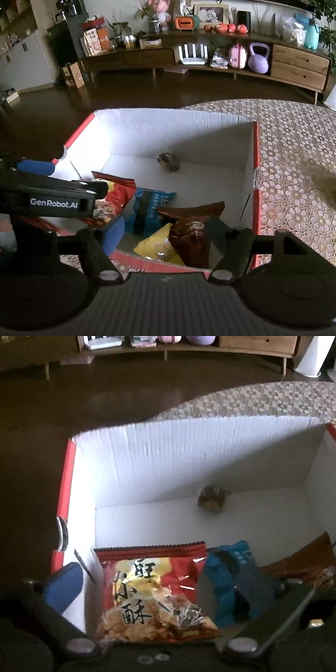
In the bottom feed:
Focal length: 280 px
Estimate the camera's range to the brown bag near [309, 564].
About 0.220 metres
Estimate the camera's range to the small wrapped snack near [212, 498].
About 0.294 metres
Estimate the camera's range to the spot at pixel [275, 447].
About 0.284 metres
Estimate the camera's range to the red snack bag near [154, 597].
About 0.200 metres
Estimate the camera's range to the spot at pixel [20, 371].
About 1.664 metres
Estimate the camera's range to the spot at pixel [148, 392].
About 1.394 metres
